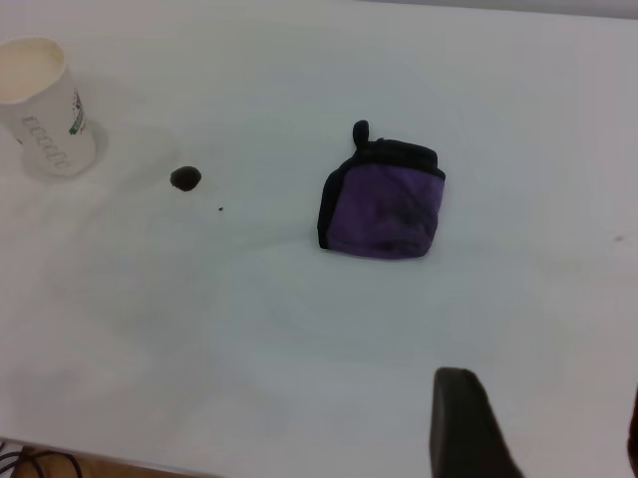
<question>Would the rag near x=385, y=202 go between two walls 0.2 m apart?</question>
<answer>Yep.</answer>
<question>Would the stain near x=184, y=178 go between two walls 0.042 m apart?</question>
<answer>Yep.</answer>
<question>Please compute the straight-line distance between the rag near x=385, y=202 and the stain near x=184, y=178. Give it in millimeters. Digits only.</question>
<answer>205</answer>
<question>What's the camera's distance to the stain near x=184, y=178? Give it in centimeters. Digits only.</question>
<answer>61.3</answer>
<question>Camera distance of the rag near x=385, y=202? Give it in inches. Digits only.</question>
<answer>22.1</answer>
